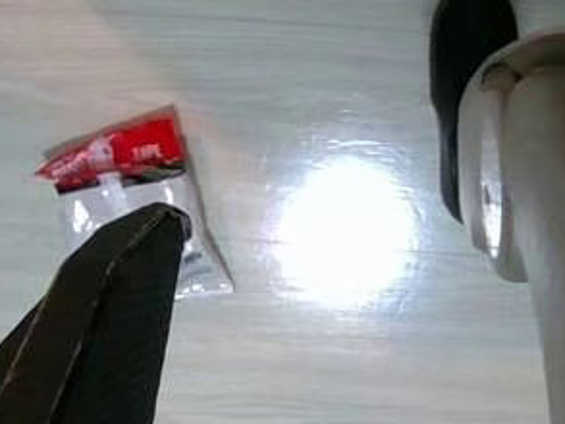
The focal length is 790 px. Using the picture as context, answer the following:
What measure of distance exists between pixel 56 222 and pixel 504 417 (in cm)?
42.5

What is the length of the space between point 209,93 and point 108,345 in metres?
0.554

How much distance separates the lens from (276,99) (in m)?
0.621

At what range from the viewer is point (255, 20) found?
1.977 ft

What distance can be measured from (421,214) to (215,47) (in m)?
0.214

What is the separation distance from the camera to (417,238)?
65.2cm

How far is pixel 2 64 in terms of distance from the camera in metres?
0.636

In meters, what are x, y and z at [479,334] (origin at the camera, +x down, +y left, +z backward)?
(0.106, -0.171, -0.679)

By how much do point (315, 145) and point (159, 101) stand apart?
0.128m

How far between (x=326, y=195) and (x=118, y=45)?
20.2 centimetres

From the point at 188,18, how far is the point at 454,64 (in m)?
0.207

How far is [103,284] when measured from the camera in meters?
0.085

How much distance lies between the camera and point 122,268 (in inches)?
3.51

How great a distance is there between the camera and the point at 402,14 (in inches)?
23.20

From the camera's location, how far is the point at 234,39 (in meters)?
0.609

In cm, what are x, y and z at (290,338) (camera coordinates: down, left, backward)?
(10.8, -0.8, -69.6)

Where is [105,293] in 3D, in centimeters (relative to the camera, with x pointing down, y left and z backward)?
(0.8, 1.8, -8.5)

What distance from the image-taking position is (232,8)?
601mm
